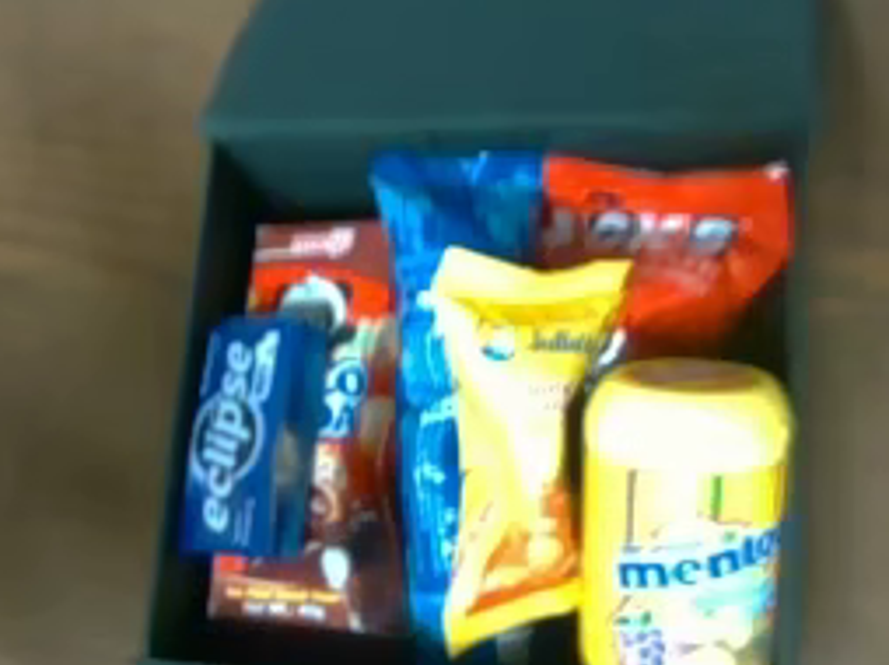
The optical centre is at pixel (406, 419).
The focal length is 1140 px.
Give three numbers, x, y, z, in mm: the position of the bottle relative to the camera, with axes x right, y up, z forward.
(78, -21, 318)
